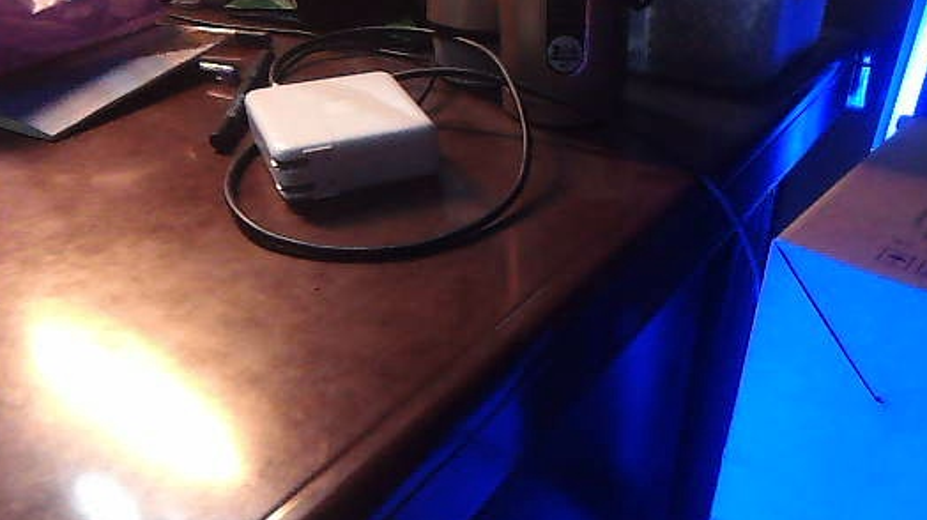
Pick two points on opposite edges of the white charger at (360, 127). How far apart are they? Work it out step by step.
Physical span ≈ 8.1 cm
Endpoints: (260, 150), (424, 114)
Apparent span = sqrt((424 - 260)^2 + (150 - 114)^2) = 168 px
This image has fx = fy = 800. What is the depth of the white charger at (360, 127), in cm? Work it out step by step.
Depth = focal length * physical span / apparent span = 800 * 8.1 / 168 = 38.6 cm
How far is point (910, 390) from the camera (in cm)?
31.0
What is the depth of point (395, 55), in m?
0.564
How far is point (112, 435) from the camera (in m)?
0.264
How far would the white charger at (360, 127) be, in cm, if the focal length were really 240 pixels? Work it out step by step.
Depth = focal length * physical span / apparent span = 240 * 8.1 / 168 = 11.6 cm
